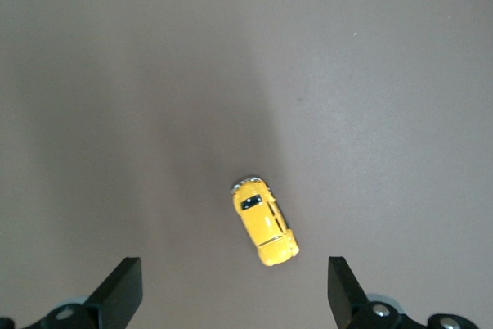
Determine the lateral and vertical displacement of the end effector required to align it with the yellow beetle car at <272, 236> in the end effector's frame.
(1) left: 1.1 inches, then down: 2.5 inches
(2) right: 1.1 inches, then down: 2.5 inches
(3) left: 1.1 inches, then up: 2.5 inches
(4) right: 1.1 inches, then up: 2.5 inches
2
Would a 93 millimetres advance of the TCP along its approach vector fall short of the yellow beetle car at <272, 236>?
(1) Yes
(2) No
1
